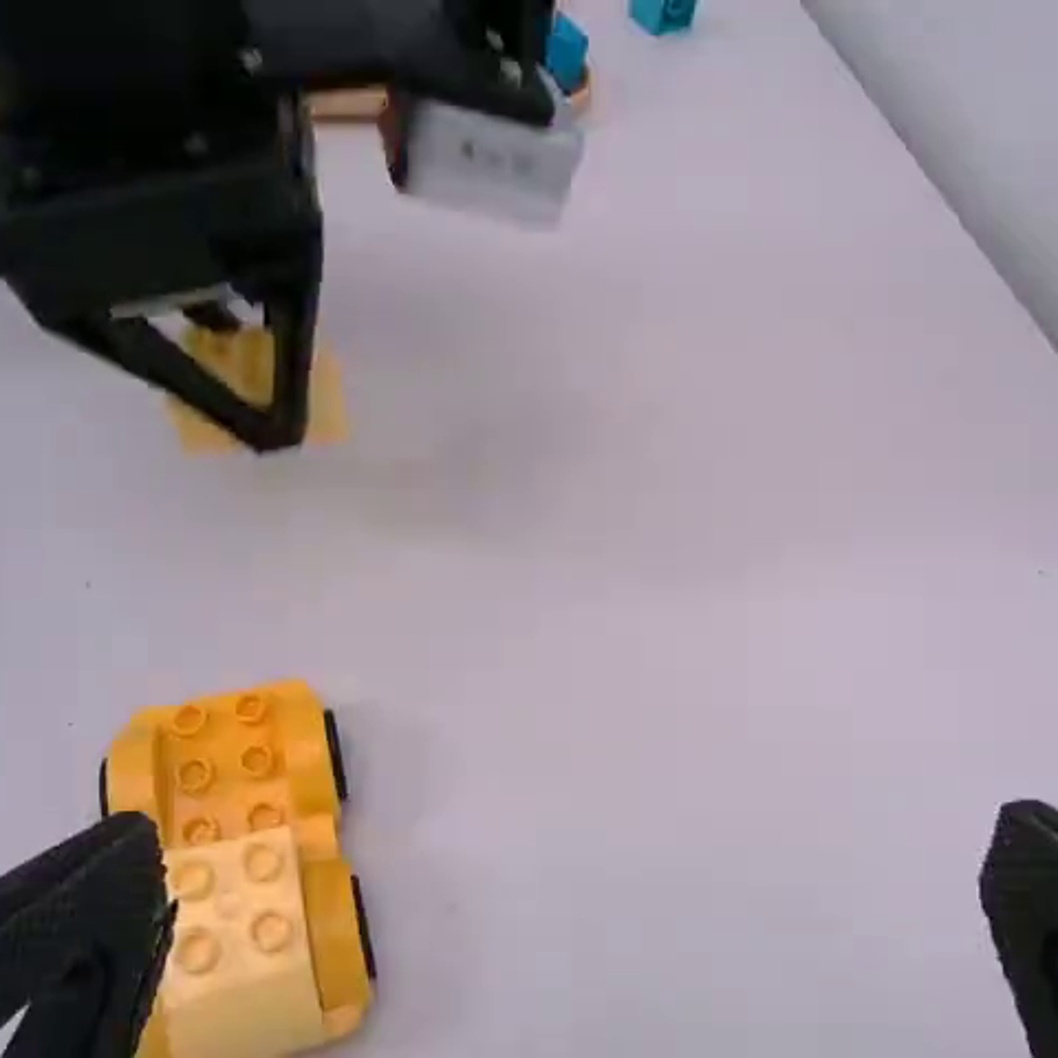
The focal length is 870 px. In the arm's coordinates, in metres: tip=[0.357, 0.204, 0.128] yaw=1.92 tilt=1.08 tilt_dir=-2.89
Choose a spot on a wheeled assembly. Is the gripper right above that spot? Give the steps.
Wheeled assembly: pixel (258, 882)
Where the gripper would land: (472, 1030)
Gap right in the image: about -0.055 m
Gap up in the image: about 0.025 m
Image right, in the arm's axes = (cos(yaw), sin(yaw)) = (cos(1.92), sin(1.92)) = (-0.342, 0.940)
Image up, in the arm's axes = (-sin(yaw), cos(yaw)) = (-0.940, -0.342)
Move = gap right * image right + gap up * image up = -0.055 * (-0.342, 0.940) + 0.025 * (-0.940, -0.342) = (-0.005, -0.060) m
Goal = tip + move = (0.357, 0.204) + (-0.005, -0.060) = (0.352, 0.144) m
Length of the move = sqrt((-0.005)^2 + (-0.060)^2) = 0.060 m
Lined up (within 0.02 m)? 0.060 >= 0.02, so no
